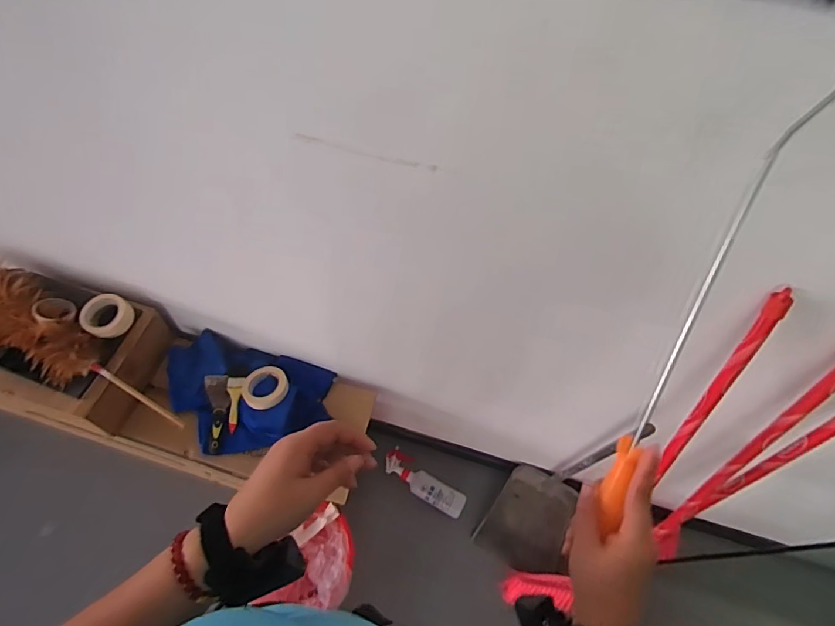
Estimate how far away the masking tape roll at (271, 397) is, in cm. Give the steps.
Edges: (240, 387), (288, 387)
True size across the line of sight ≈ 12.4 cm
Apparent size = 288 - 240 = 48 px
Focal length ≈ 470 px
Distance = focal length × true size / apparent size = 470 × 12.4 / 48 = 121.4 cm
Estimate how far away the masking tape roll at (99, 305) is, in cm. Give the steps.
Edges: (77, 316), (135, 316)
True size across the line of sight ≈ 14.4 cm
Apparent size = 135 - 77 = 58 px
Distance = focal length × true size / apparent size = 470 × 14.4 / 58 = 116.7 cm
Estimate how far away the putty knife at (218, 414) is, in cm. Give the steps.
Edges: (216, 375), (218, 454)
True size across the line of sight ≈ 20.5 cm
Apparent size = √((218 - 216)² + (454 - 375)²) = 79 px
Distance = focal length × true size / apparent size = 470 × 20.5 / 79 = 122.0 cm
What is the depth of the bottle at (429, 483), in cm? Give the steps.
Edges: (385, 455), (462, 511)
True size across the line of sight ≈ 29.1 cm
Apparent size = √((462 - 385)² + (511 - 455)²) = 95 px
Distance = focal length × true size / apparent size = 470 × 29.1 / 95 = 144.0 cm
